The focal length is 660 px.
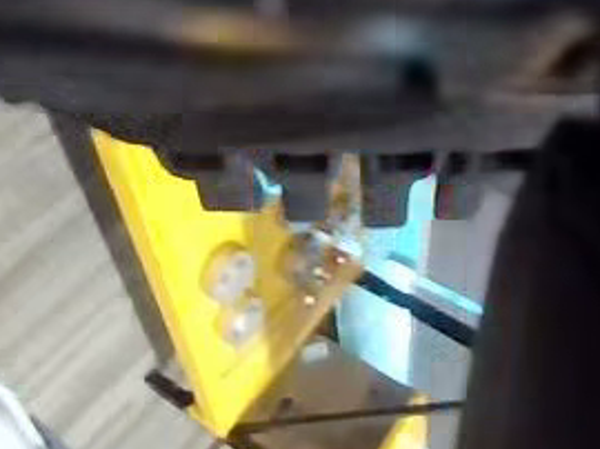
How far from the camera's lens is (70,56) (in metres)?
0.055

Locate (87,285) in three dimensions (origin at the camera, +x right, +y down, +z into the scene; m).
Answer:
(-0.370, 0.114, 1.203)

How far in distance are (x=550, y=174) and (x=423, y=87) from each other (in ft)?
0.043

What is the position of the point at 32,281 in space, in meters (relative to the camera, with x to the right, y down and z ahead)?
(-0.423, 0.096, 1.099)

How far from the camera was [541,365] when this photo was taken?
0.054 m

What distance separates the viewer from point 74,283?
3.867ft

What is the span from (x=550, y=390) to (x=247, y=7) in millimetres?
38

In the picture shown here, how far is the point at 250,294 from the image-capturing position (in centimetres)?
116.9

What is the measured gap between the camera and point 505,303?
60 millimetres

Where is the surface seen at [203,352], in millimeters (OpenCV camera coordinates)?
(-161, 222, 1133)

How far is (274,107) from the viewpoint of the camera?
66 mm

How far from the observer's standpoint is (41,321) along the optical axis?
1144mm

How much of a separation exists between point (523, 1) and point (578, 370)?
0.028 meters

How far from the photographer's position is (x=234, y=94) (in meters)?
0.062

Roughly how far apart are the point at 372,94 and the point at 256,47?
0.043ft

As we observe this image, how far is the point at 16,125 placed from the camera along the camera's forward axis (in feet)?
3.176

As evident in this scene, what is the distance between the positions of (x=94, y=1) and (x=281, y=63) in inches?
0.56
